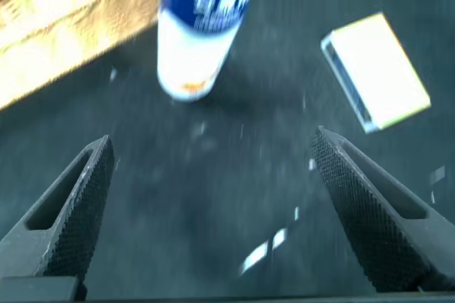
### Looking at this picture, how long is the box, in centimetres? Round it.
Around 10 cm, longest side.

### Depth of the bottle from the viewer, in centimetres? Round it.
Roughly 15 cm from the viewpoint.

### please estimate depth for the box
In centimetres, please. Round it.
Roughly 25 cm from the viewpoint.

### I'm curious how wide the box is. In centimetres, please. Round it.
I'd estimate 7 cm.

